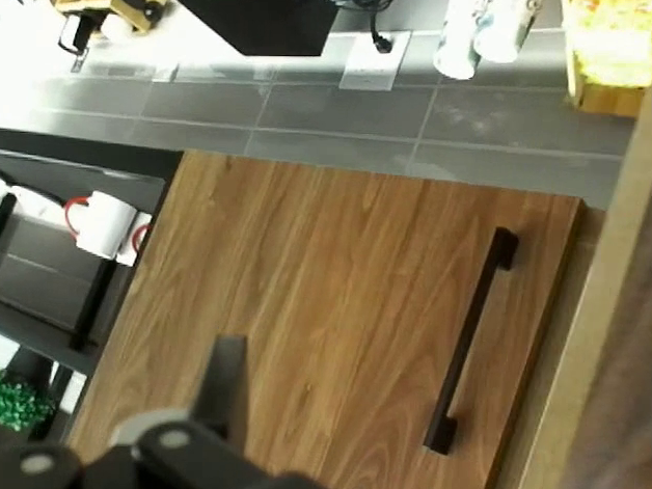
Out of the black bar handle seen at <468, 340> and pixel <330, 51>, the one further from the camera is pixel <330, 51>.
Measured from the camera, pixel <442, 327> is 762 millimetres away.
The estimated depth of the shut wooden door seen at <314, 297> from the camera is 864 millimetres.
